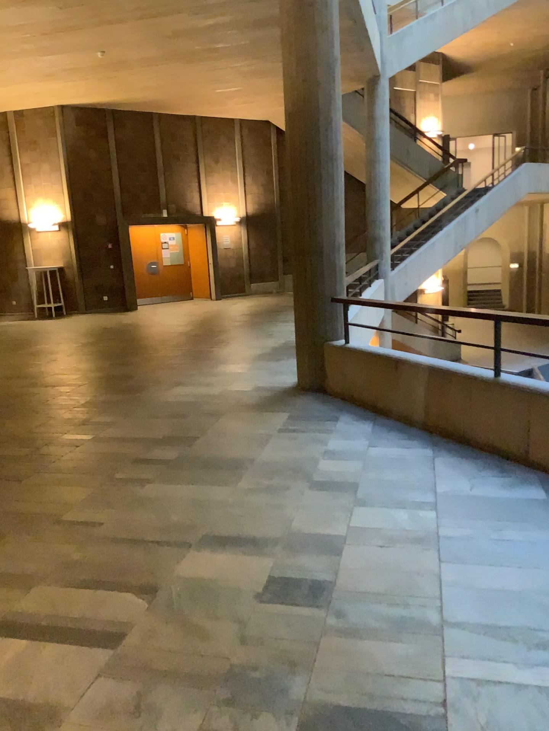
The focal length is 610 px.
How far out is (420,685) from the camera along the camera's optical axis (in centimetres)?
204

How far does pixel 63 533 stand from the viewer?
3305 mm

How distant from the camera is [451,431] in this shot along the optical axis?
4473 mm

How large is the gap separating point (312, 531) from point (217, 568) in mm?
569

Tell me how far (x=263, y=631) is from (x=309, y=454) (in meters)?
1.98

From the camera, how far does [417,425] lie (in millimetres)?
4797

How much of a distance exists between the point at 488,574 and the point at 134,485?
221 centimetres

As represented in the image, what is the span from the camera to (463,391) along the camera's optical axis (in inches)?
172

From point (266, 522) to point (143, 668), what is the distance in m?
1.20

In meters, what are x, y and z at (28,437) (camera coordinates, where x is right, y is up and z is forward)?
(-1.99, -0.65, 4.95)

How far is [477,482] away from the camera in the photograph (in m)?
3.68

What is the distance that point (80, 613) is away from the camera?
8.40 feet

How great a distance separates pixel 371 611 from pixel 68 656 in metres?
1.19

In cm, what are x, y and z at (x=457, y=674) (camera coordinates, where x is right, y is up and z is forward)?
(63, -109, 208)

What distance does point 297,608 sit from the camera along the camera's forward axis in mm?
2523

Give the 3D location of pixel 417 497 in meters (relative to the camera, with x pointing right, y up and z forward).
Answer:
(0.84, -0.81, 3.52)

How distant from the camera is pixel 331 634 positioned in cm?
234
